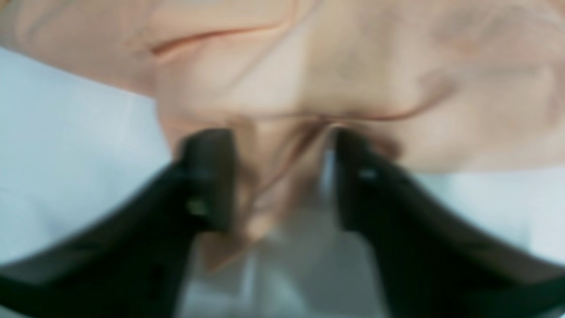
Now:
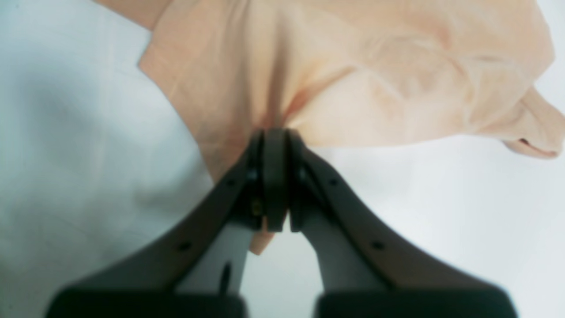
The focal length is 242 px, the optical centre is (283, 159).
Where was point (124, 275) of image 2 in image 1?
on the gripper
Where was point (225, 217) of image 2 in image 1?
on the gripper
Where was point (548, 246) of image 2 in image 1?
out of view
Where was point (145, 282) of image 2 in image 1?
on the gripper
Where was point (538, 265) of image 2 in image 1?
out of view
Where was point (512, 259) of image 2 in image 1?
out of view
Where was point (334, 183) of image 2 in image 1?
on the gripper
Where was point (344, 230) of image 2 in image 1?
on the gripper
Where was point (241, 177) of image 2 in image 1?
on the gripper
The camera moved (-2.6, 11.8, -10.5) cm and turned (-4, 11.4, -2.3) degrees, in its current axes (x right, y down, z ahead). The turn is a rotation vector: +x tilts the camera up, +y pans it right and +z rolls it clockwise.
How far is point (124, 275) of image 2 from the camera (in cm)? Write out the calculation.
Match in image 1: it moves with the camera, so can't triangulate
Depth by eye ≈ 5.0 cm
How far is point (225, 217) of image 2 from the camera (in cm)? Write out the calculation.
Match in image 1: it moves with the camera, so can't triangulate
Depth by eye ≈ 7.0 cm
